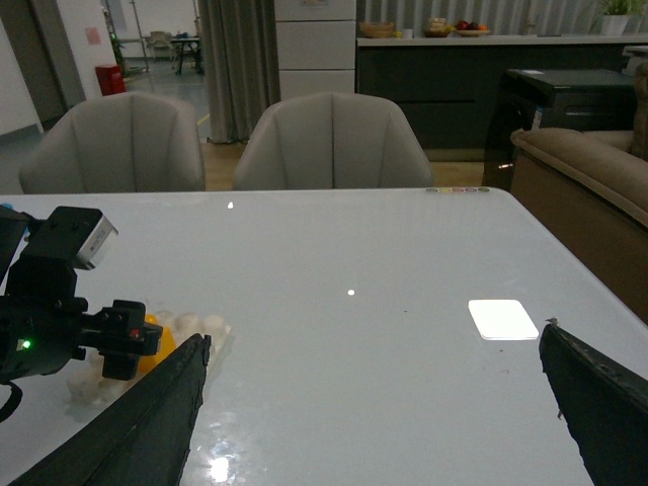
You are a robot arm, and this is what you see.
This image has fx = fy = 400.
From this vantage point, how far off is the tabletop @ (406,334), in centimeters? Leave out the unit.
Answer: 48.7
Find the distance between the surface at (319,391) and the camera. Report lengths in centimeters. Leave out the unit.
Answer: 41.3
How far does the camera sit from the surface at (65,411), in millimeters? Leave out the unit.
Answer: 387
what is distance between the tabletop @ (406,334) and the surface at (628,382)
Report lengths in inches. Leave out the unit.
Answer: 16.6
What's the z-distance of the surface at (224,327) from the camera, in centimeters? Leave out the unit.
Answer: 46.1
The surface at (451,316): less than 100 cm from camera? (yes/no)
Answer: yes
